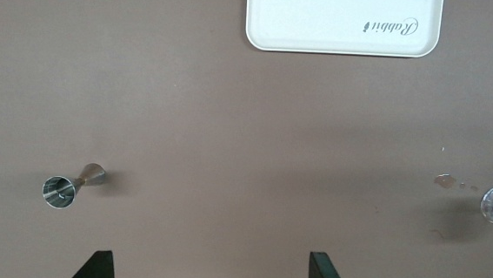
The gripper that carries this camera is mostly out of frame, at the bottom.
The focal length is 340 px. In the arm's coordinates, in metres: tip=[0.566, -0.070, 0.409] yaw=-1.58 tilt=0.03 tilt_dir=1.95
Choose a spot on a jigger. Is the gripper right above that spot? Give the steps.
Jigger: pixel (60, 189)
Spot straight below the gripper: (232, 157)
Error right in the picture ≈ -0.248 m
Error up in the picture ≈ -0.030 m
Picture right, in the arm's axes = (cos(yaw), sin(yaw)) = (cos(-1.58), sin(-1.58)) = (-0.009, -1.000)
Picture up, in the arm's axes = (-sin(yaw), cos(yaw)) = (1.000, -0.009)
Move = error right × picture right + error up × picture up = -0.248 × (-0.009, -1.000) + (-0.030) × (1.000, -0.009) = (-0.028, 0.248) m
Target = tip + move = (0.566, -0.070) + (-0.028, 0.248) = (0.538, 0.178) m
Distance to move = √((-0.028)² + 0.248²) = 0.250 m
Lined up (within 0.02 m)? 0.250 ≥ 0.02, so no
